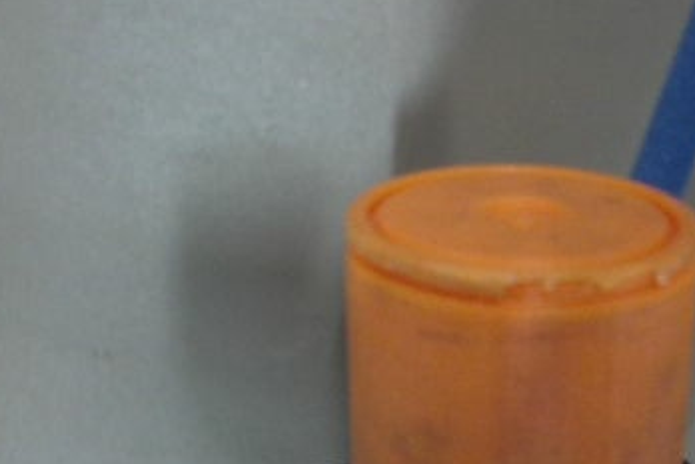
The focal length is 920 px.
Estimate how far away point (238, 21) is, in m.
0.149
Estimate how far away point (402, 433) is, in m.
0.115
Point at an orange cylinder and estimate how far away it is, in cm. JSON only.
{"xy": [522, 299], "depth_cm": 10.6}
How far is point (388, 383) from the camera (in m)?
0.116
